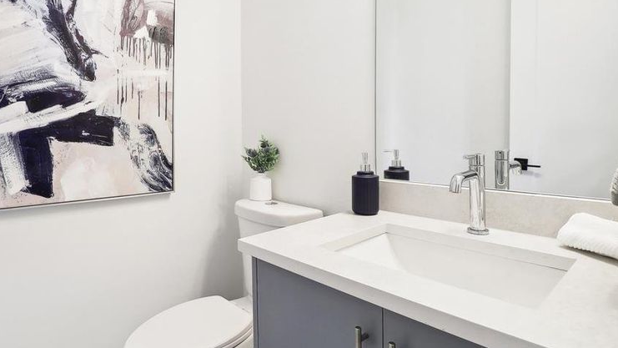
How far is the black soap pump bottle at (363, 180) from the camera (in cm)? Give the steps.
Edges: (365, 152), (365, 215)
Physical size ≈ 20.4 cm
Size in pixels = 215 − 152 = 63 px
Focal length ≈ 380 px
Distance = focal length × physical size / size in pixels = 380 × 20.4 / 63 = 123.0 cm
